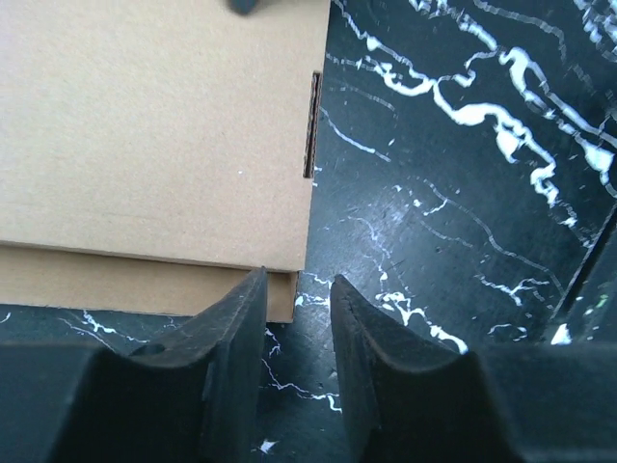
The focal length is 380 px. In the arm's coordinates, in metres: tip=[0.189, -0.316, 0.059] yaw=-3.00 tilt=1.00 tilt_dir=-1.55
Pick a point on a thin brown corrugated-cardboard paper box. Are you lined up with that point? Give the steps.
Thin brown corrugated-cardboard paper box: pixel (155, 118)
Going straight down, the gripper lands at: (284, 281)
Gap right in the image ~ -0.059 m
Gap up in the image ~ 0.068 m
Image right, in the arm's axes = (cos(yaw), sin(yaw)) = (cos(-3.00), sin(-3.00)) = (-0.990, -0.141)
Image up, in the arm's axes = (-sin(yaw), cos(yaw)) = (0.141, -0.990)
Move = gap right * image right + gap up * image up = -0.059 * (-0.990, -0.141) + 0.068 * (0.141, -0.990) = (0.068, -0.059) m
Target = tip + move = (0.189, -0.316) + (0.068, -0.059) = (0.257, -0.375) m
Distance to move = sqrt(0.068**2 + (-0.059)**2) = 0.090 m
Lined up (within 0.02 m)? 0.090 >= 0.02, so no
